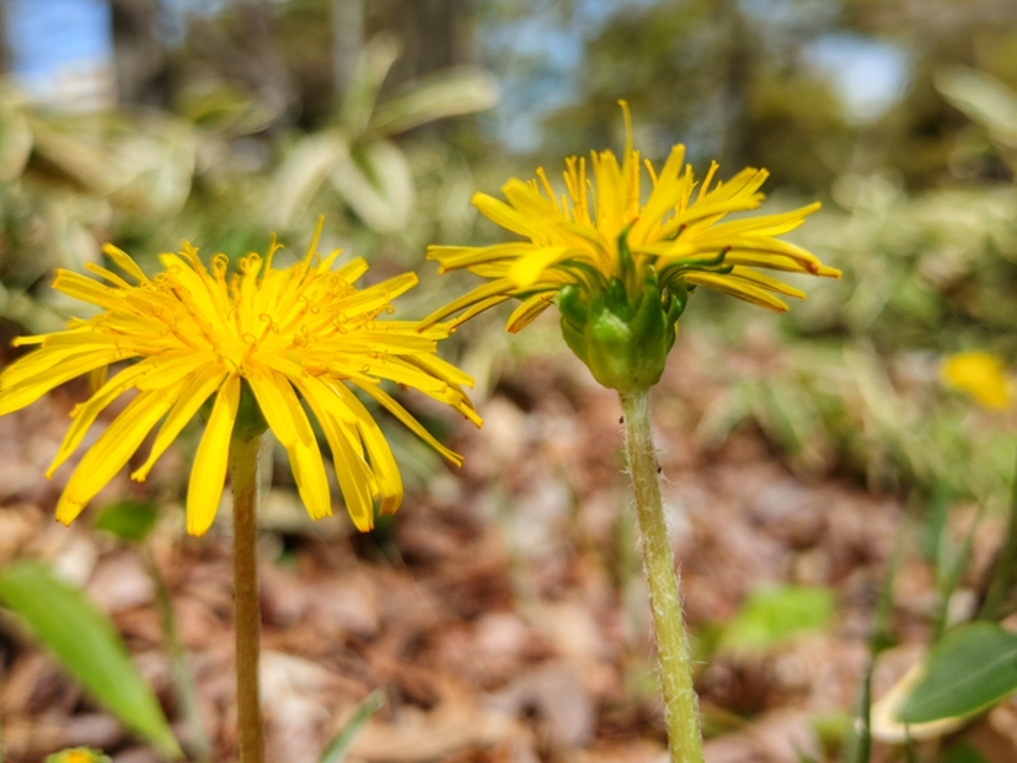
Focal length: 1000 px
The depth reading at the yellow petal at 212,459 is 3.5 inches.
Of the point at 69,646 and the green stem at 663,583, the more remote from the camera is the point at 69,646.
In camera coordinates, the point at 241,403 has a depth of 3.7 inches.
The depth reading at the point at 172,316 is 3.8 inches.
